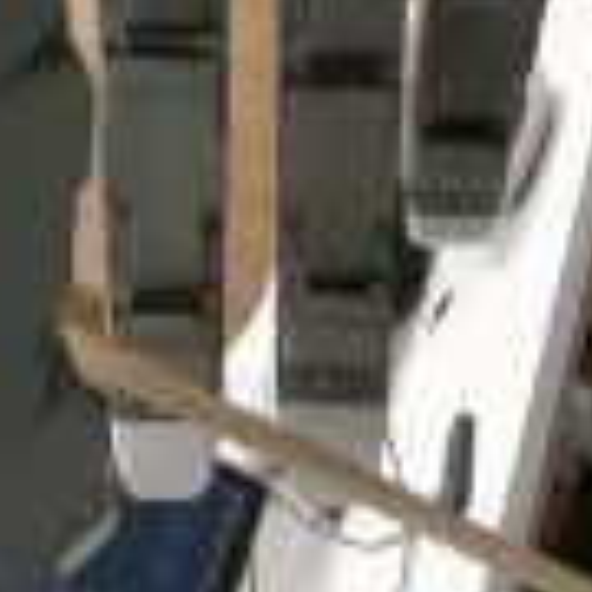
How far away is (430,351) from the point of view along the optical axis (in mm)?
793

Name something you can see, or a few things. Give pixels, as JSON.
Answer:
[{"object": "chopstick", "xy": [397, 496]}]

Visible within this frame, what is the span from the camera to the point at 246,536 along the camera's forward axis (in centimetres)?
85.1

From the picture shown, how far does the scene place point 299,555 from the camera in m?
0.993

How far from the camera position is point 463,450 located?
0.622 m

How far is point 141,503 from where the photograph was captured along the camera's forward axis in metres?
0.851

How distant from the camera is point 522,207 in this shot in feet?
2.253
